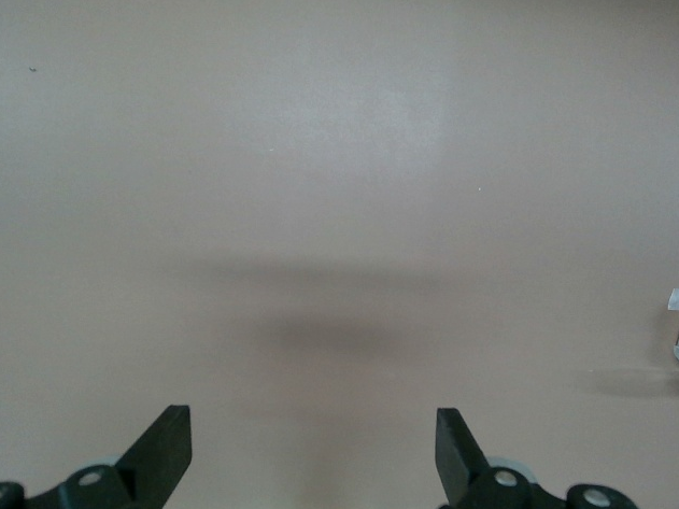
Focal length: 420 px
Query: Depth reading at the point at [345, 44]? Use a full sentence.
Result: From the lens, the point at [345, 44] is about 51.8 centimeters away.
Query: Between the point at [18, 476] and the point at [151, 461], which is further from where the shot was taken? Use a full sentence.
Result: Between the point at [151, 461] and the point at [18, 476], the greater distance from the camera belongs to the point at [18, 476].
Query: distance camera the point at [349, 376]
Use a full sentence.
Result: From the viewpoint of this photo, the point at [349, 376] is 58.8 centimeters away.
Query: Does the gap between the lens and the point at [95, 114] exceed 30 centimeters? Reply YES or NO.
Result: YES
